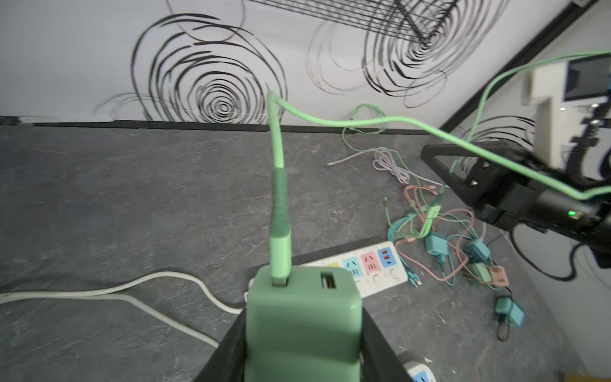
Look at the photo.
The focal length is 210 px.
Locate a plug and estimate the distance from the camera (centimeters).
(302,314), 7.1 cm
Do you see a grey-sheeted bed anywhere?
No.
